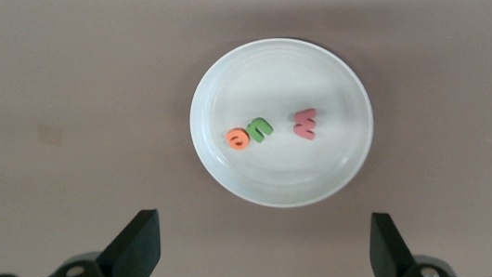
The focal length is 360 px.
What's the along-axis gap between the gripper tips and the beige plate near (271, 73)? Something like 241 mm.
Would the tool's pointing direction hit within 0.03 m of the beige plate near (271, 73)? no
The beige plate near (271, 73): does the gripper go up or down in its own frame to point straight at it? You'd move up.
